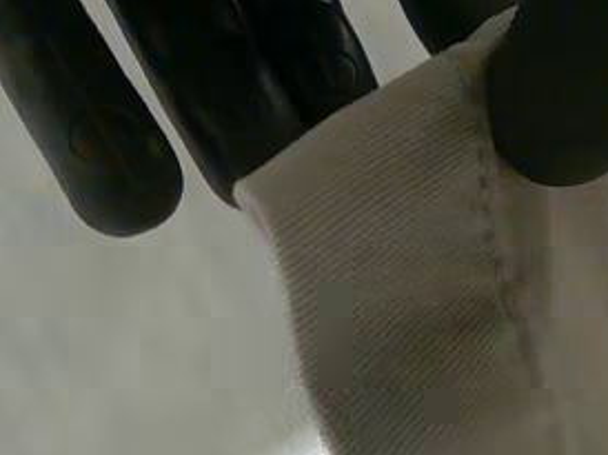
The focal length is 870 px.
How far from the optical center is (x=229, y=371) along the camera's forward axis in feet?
2.445

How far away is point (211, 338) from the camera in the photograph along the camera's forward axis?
74.0 cm

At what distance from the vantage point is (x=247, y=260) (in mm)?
747

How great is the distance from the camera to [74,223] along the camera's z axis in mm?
706

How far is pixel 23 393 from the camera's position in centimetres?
69.9

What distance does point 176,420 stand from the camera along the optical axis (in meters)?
0.734

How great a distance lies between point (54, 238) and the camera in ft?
2.304
